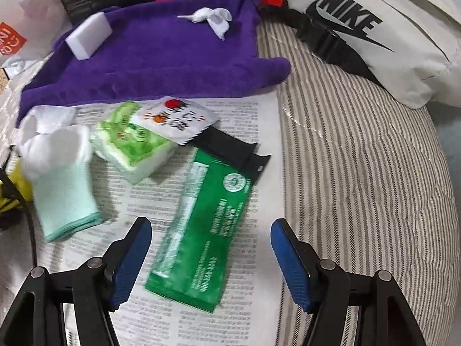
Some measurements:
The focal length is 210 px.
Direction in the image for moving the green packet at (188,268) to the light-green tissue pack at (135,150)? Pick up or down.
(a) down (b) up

(b)

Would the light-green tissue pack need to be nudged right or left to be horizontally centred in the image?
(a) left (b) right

(b)

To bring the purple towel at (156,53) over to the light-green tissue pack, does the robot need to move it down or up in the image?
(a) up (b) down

(b)

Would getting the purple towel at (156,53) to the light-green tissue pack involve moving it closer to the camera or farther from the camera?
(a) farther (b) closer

(b)

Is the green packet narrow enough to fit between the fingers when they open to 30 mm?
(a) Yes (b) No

(b)

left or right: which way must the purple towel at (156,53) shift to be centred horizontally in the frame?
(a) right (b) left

(a)

